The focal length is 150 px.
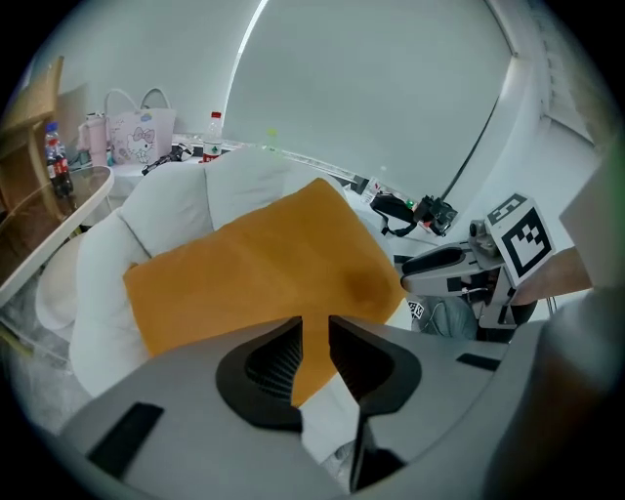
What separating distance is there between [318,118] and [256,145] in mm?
300

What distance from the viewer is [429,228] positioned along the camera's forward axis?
1025 mm

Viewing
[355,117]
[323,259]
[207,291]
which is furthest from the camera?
[355,117]

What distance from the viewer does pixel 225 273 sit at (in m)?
0.183

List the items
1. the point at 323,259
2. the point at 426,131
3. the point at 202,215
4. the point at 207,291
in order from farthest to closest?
the point at 426,131 > the point at 202,215 > the point at 323,259 > the point at 207,291

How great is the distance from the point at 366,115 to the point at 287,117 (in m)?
0.381

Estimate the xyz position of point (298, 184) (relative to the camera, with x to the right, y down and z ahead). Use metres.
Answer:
(-0.042, -0.183, 0.407)

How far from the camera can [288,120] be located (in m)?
0.511

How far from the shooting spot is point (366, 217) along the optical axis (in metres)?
0.743

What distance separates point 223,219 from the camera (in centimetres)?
35.6

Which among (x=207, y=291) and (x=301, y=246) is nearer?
(x=207, y=291)

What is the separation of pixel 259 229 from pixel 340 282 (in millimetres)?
159

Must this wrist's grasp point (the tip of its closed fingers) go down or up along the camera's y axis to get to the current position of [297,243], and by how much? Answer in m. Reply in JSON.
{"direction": "up", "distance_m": 0.059}

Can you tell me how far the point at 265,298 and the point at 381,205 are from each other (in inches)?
32.32

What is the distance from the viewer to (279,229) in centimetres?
24.5

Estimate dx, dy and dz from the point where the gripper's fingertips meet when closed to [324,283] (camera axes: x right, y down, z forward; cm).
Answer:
(1.0, 0.3, 11.4)

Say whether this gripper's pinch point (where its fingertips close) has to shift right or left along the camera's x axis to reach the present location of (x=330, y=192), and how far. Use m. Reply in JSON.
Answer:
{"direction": "right", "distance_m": 0.036}

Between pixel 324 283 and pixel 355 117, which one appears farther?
pixel 355 117

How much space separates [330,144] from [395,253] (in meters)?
0.863

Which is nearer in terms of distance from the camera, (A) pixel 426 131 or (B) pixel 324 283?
(B) pixel 324 283

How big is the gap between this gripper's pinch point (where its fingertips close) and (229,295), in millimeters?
131

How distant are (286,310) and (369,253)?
0.198 meters

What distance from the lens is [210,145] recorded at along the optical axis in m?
0.369

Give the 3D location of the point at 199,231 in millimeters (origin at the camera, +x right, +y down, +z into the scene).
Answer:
(-287, -39, 320)

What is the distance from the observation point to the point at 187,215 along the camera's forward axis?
11.46 inches

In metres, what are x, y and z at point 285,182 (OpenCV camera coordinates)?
(-0.078, -0.187, 0.399)

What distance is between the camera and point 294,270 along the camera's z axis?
0.217 m
